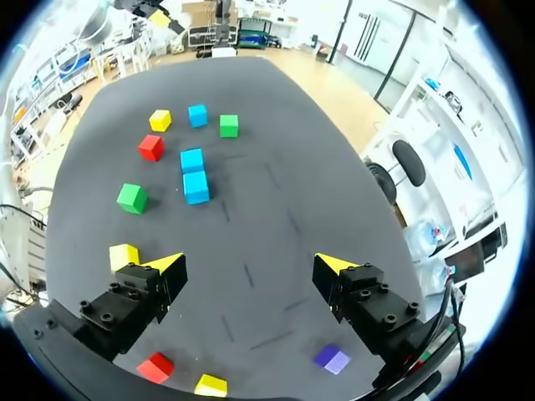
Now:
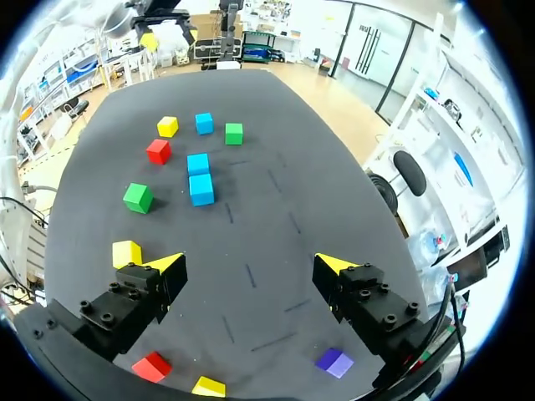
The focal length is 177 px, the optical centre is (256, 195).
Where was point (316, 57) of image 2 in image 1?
[313, 43]
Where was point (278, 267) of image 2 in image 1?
[276, 266]
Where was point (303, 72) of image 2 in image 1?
[300, 58]
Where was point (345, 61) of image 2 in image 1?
[343, 47]
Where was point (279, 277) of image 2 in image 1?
[277, 276]
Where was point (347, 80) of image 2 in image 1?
[345, 66]
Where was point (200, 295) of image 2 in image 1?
[198, 296]
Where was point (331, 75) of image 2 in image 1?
[329, 61]
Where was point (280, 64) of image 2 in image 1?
[277, 50]
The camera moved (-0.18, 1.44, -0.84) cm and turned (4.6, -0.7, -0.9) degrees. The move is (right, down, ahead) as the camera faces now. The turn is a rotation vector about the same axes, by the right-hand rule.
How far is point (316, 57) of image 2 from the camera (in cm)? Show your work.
In image 1: (313, 43)
Lens distortion: too large to triangulate
Depth ≈ 325.7 cm
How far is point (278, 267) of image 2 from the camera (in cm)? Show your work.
In image 1: (276, 266)
Lens distortion: too large to triangulate
Depth ≈ 20.4 cm
